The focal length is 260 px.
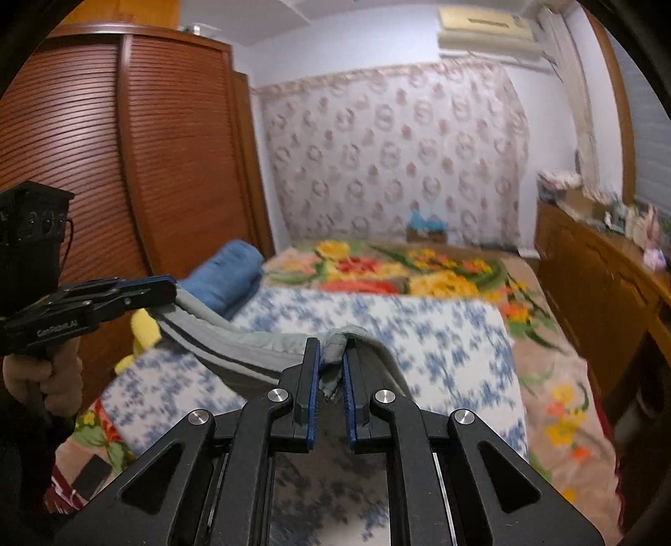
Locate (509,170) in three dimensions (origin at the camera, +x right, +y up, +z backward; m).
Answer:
(1.411, 0.844, -1.521)

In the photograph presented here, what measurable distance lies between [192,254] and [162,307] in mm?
1033

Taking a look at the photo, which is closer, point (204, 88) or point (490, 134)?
point (204, 88)

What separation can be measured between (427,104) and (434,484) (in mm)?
2210

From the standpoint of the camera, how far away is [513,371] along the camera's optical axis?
295 millimetres

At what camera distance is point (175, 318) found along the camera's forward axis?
0.539ft

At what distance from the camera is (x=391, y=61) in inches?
58.54

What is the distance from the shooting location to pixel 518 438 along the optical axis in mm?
203

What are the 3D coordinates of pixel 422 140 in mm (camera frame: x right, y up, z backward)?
(745, 1088, -1742)

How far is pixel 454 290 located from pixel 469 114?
1500 mm

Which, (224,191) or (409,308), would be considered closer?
(409,308)

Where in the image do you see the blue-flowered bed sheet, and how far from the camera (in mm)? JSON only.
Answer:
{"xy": [440, 335], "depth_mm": 403}

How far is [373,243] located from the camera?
62.64 inches

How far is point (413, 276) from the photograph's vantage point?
1.170 m

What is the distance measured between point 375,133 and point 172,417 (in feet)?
7.099

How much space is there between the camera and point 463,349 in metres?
0.365

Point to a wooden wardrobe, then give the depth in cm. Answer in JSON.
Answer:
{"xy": [125, 147], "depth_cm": 66.1}

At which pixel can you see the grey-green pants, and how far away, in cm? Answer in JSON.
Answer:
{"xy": [251, 348], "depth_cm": 13.7}

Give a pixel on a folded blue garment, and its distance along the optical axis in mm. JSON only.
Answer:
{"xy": [226, 277], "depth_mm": 526}

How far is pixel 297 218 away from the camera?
243.1cm

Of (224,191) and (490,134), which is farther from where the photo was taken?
(490,134)
